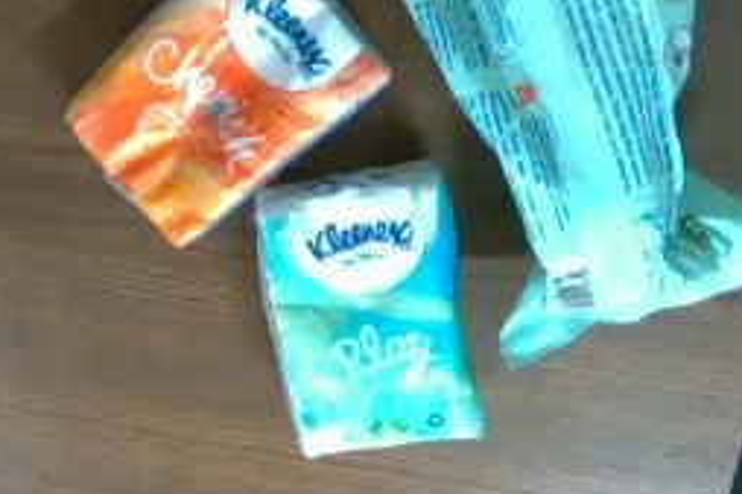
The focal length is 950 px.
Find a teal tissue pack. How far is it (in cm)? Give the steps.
Position in the image: (369, 317)
Endpoints: (345, 175), (386, 446)
Size in the image = sqrt((386 - 345)^2 + (446 - 175)^2) = 274 px
Physical size ≈ 7.6 cm
Depth = focal length * physical size / size in the image = 950 * 7.6 / 274 = 26.4 cm
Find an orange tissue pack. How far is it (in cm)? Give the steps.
Position in the image: (229, 86)
Endpoints: (157, 8), (285, 165)
Size in the image = sqrt((285 - 157)^2 + (165 - 8)^2) = 203 px
Physical size ≈ 5.3 cm
Depth = focal length * physical size / size in the image = 950 * 5.3 / 203 = 24.8 cm
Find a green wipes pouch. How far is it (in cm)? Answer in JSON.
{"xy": [594, 95], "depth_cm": 22.3}
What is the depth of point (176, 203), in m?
0.256
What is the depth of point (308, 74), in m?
0.248
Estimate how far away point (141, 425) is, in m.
0.299
